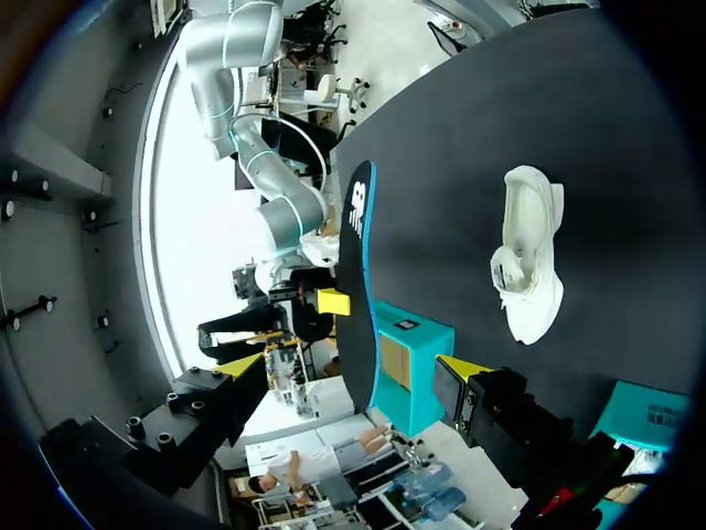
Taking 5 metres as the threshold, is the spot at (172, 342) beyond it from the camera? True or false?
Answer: False.
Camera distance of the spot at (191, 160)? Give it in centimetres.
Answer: Around 236.8 centimetres.
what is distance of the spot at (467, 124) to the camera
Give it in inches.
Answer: Around 14.9 inches.
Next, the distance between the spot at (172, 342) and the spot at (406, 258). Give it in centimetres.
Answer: Around 346.1 centimetres.
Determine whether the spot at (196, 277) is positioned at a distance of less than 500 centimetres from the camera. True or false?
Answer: True.
